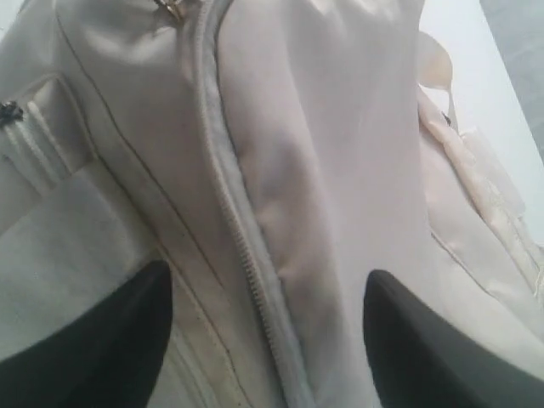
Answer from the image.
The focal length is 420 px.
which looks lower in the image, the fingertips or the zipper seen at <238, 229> The fingertips.
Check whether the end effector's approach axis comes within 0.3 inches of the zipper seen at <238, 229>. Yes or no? No.
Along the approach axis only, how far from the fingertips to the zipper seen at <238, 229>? Approx. 0.3 inches.
